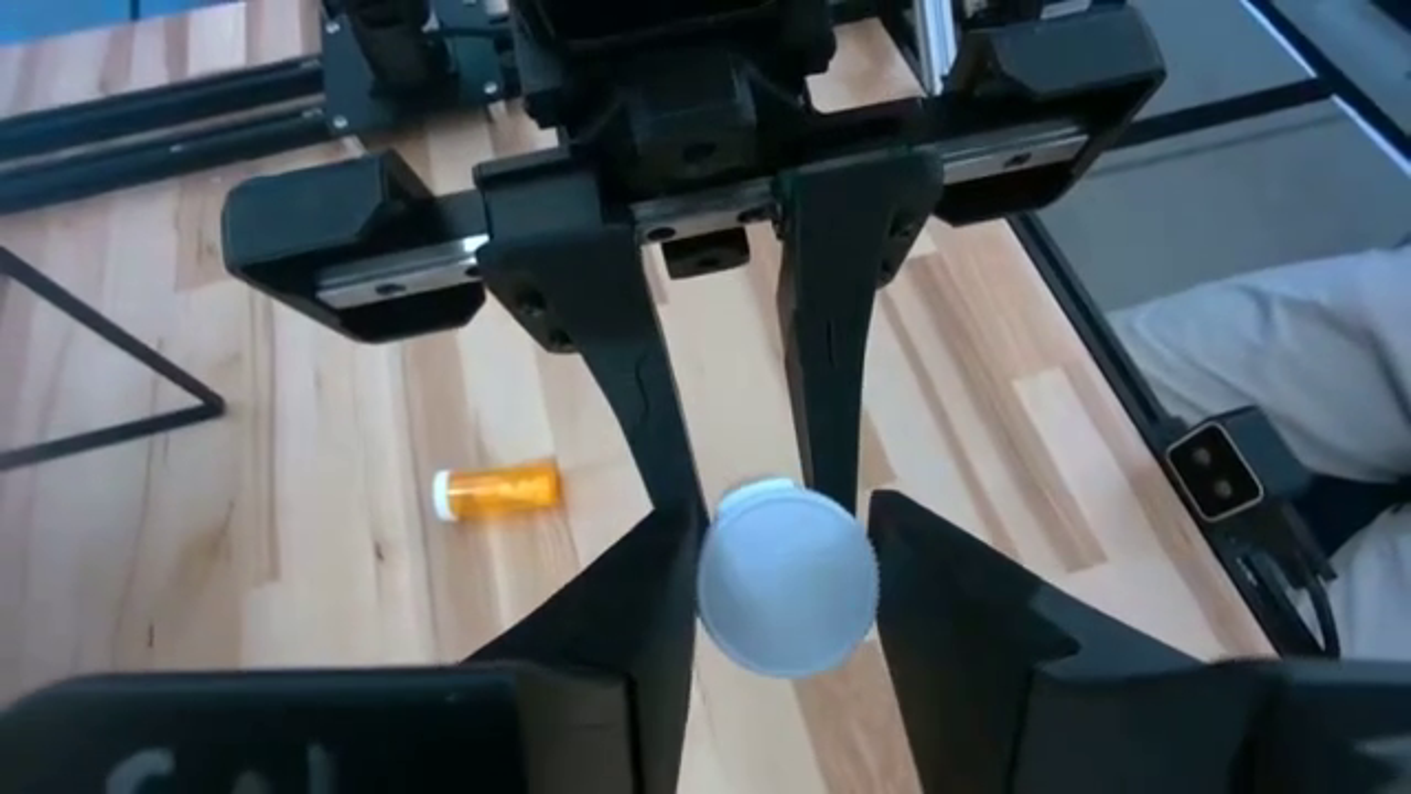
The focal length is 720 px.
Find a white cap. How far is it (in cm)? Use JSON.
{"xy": [788, 578], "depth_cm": 9.5}
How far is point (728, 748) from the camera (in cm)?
33.4
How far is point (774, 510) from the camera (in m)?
0.095
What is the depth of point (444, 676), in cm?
3.6
